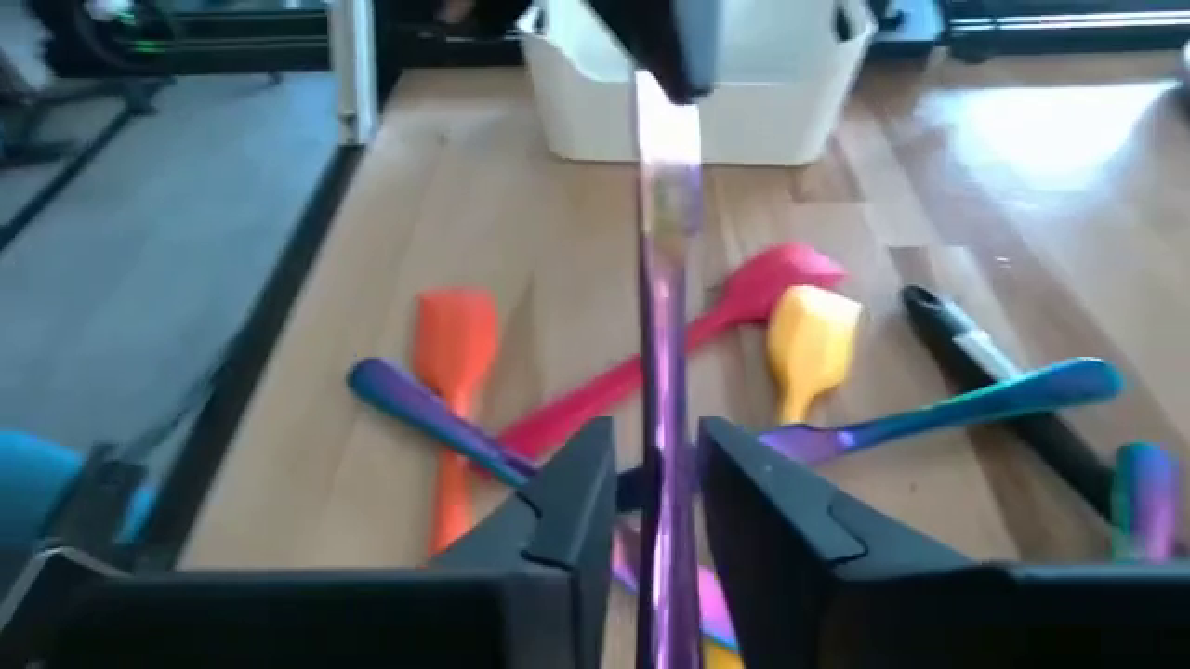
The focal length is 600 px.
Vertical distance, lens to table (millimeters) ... 225
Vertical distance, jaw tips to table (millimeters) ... 129
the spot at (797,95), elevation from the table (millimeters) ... 49
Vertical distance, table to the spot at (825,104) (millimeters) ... 41
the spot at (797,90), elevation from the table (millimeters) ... 51
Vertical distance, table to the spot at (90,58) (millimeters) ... 17
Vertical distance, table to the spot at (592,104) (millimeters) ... 41
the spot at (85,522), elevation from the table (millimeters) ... 37
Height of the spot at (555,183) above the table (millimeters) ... 0
